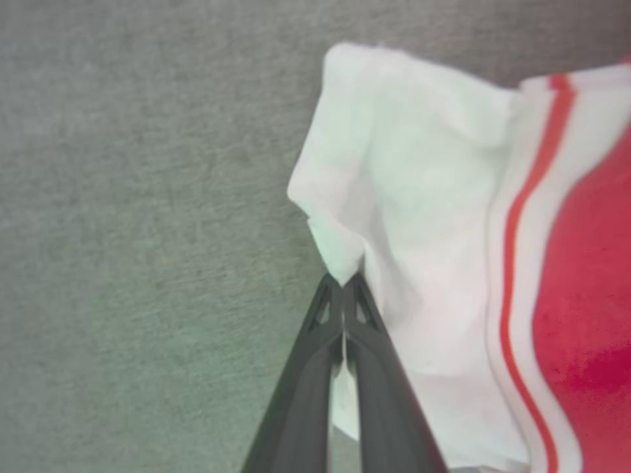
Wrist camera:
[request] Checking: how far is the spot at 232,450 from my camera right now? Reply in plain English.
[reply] The range from the camera to the spot at 232,450 is 11.5cm.
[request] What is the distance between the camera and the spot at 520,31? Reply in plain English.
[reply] The z-distance from the camera to the spot at 520,31 is 9.1cm.
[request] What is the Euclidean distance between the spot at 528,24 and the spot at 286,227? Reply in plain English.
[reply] The direct distance between the spot at 528,24 and the spot at 286,227 works out to 9.9cm.
